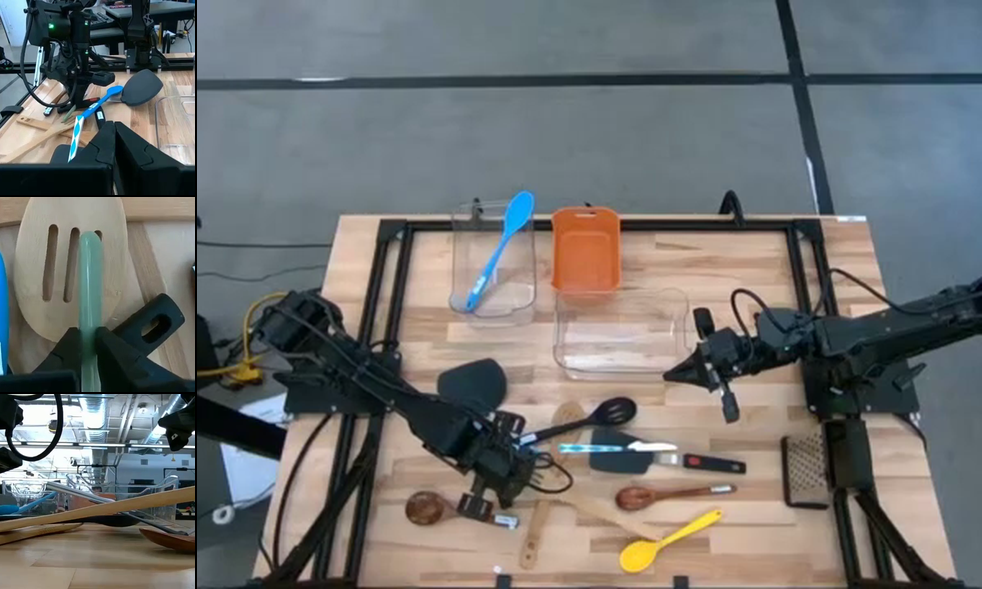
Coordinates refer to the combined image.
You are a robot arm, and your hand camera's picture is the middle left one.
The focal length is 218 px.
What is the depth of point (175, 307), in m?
0.12
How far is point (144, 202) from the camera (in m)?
0.12
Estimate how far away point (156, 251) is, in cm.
12.4
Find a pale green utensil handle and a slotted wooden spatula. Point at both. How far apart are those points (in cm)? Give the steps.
Pale green utensil handle: at (89, 284), depth ≈ 10.2 cm
Slotted wooden spatula: at (59, 251), depth ≈ 10.8 cm
Difference across the image ≈ 2.2 cm
Depth difference = 10.8 - 10.2 = 0.6 cm
Total distance = sqrt(difference across the image^2 + depth difference^2) = sqrt(2.2^2 + 0.6^2) = 2.3 cm
